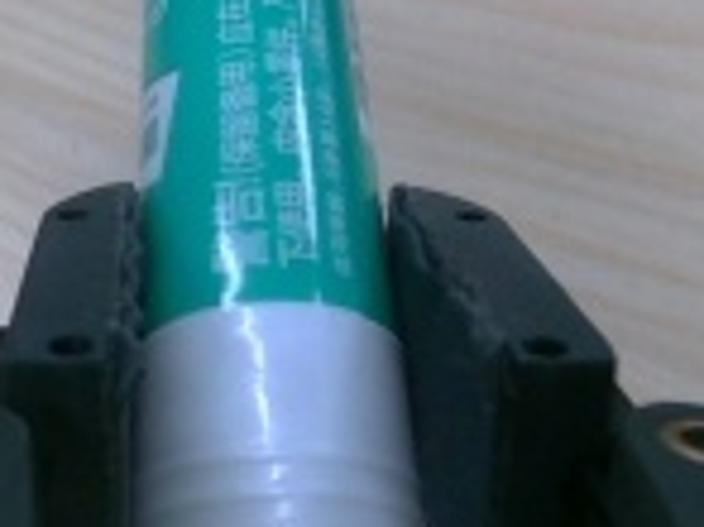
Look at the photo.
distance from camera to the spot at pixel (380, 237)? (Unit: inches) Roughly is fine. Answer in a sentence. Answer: The spot at pixel (380, 237) lies at roughly 4 in from the camera.
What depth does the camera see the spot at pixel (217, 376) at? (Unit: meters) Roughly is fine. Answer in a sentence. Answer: The estimated depth of the spot at pixel (217, 376) from the camera is 0.09 m.
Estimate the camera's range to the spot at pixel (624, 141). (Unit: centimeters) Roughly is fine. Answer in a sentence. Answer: In camera coordinates, the spot at pixel (624, 141) has a depth of 19 cm.
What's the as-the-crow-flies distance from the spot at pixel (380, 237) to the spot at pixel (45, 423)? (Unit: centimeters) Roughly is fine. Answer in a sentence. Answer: Taking depth into account, the spot at pixel (380, 237) and the spot at pixel (45, 423) are 4 cm apart.
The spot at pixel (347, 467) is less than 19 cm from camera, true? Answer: yes
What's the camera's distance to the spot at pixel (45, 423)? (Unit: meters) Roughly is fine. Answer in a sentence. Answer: The camera is separated from the spot at pixel (45, 423) by 0.07 m.
